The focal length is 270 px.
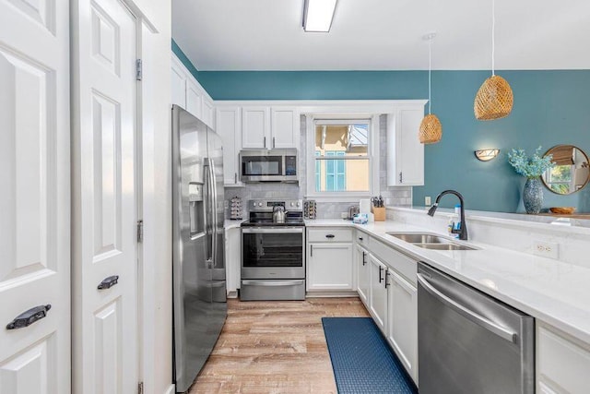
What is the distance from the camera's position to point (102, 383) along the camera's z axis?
1083 millimetres

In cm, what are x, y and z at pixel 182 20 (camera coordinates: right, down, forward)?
(-109, -169, 260)

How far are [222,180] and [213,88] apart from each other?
75.2 inches

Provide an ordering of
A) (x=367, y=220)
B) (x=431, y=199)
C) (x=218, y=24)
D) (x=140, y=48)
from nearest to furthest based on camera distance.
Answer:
(x=140, y=48), (x=218, y=24), (x=367, y=220), (x=431, y=199)

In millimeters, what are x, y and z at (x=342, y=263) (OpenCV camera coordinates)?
(549, 767, 3125)

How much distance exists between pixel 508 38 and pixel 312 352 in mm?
3806

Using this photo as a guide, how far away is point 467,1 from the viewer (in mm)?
2387

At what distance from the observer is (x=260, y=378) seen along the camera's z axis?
1.82 m

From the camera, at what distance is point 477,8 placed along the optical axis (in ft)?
8.13

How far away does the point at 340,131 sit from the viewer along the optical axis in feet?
12.5

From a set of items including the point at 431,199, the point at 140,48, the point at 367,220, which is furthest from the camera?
the point at 431,199

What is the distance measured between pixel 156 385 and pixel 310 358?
1054mm

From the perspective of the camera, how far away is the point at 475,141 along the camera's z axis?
3777 mm

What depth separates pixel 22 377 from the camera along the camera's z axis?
30.1 inches

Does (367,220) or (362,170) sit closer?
(367,220)

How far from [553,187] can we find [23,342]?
5.38 metres

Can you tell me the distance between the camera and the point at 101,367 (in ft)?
3.54

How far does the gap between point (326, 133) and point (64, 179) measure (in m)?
3.24

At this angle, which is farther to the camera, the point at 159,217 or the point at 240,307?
the point at 240,307

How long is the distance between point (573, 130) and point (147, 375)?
559cm

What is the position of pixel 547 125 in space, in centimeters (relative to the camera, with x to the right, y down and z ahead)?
(355, -100, 380)

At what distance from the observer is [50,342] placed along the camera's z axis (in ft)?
2.83

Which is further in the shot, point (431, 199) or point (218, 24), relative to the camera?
point (431, 199)
